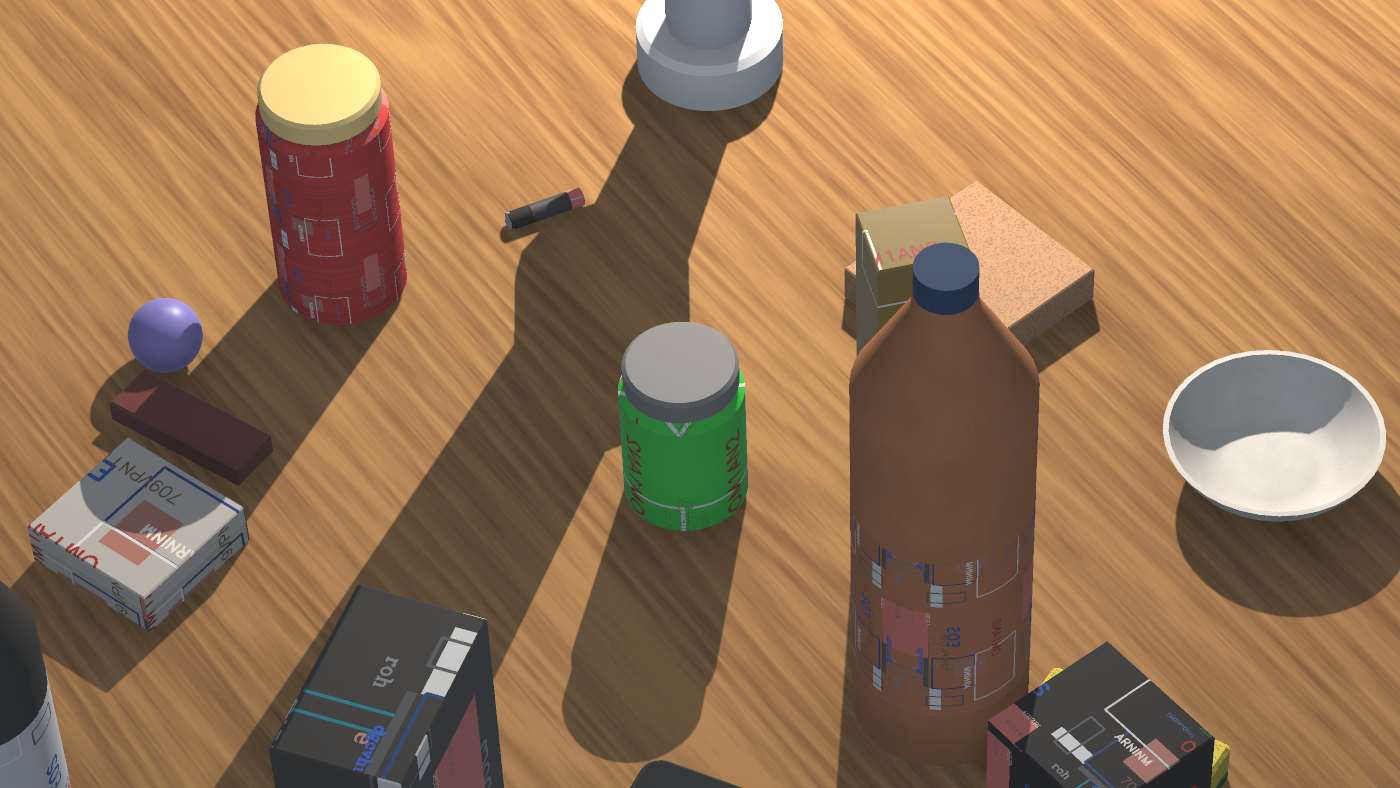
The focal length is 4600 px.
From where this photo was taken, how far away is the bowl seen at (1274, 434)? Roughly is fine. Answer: 8 feet
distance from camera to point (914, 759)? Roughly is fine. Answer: 7 feet
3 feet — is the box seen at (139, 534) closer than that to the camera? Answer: No
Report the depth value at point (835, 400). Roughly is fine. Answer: 8 feet
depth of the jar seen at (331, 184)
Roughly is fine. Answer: 8 feet
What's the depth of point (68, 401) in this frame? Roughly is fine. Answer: 8 feet
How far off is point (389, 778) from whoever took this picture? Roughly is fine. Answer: 7 feet
